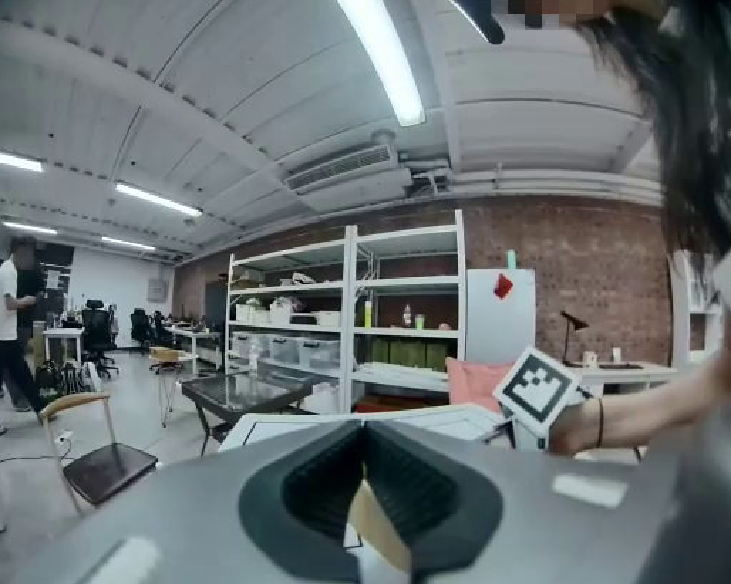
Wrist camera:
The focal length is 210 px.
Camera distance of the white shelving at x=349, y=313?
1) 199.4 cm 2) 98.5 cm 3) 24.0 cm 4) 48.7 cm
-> 1
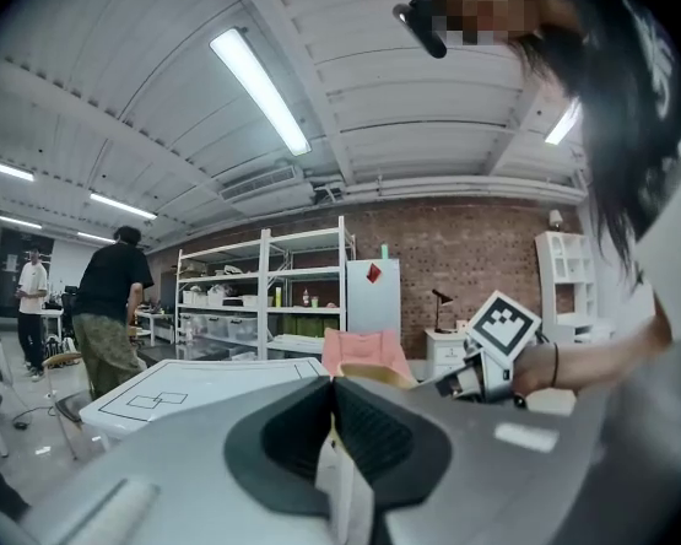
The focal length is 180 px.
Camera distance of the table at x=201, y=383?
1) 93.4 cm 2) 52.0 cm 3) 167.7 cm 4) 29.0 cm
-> 2
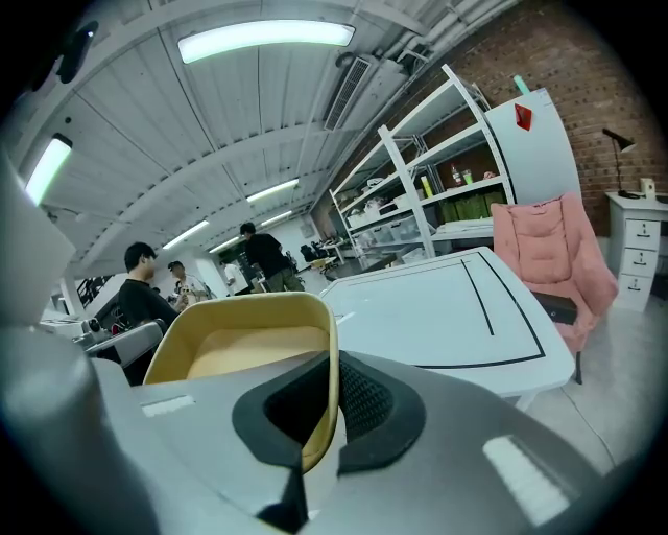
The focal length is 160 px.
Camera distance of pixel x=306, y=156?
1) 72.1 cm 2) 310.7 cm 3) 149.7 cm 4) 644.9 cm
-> 2
